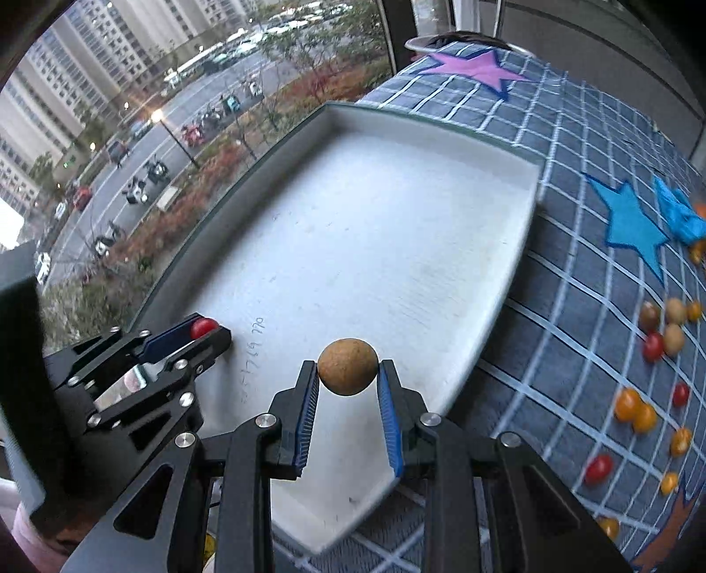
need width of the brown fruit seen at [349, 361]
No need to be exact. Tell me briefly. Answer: It measures about 26 mm.
